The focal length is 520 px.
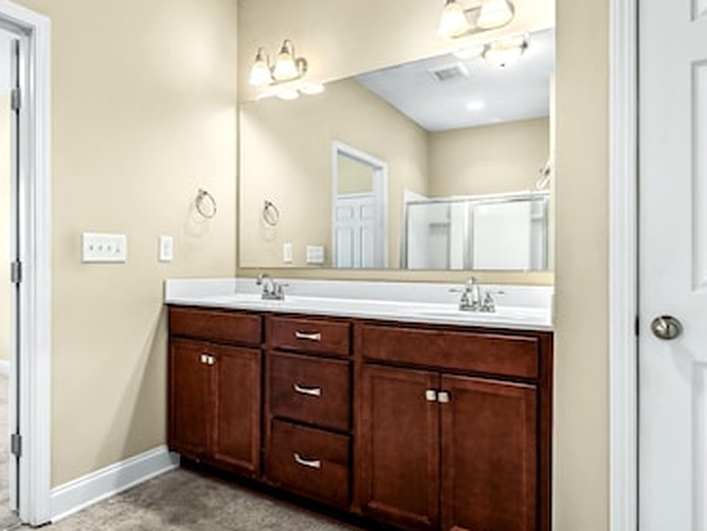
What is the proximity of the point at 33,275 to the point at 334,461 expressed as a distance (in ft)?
4.59

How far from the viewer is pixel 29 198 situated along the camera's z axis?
196 cm

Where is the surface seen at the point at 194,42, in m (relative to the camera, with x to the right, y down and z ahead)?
(-0.86, -1.19, 2.73)

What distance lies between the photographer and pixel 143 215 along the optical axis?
7.97 feet

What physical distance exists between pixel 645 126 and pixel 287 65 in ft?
6.04

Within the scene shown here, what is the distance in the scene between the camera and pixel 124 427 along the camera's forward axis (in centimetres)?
233

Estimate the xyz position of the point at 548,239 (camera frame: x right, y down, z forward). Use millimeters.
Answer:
(781, -102, 2204)

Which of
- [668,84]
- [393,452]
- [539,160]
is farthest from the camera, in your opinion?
[539,160]

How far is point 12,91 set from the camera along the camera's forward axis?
6.63ft

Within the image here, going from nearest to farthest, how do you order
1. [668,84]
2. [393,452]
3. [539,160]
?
1. [668,84]
2. [393,452]
3. [539,160]

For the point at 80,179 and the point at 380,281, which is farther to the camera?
the point at 380,281

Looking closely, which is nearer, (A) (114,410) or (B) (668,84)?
(B) (668,84)

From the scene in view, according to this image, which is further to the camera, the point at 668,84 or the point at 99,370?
the point at 99,370

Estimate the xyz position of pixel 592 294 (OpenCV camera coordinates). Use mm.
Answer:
(662, 85, 1531)

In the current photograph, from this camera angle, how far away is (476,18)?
2324 millimetres

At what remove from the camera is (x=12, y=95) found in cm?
201

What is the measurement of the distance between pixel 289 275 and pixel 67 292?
1.15 meters

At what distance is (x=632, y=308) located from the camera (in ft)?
4.83

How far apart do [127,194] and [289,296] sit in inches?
38.8

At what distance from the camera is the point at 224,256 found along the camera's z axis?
2.95 metres

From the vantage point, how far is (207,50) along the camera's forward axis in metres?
2.82

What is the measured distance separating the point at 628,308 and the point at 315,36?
2.08 metres

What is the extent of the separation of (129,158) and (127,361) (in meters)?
0.96
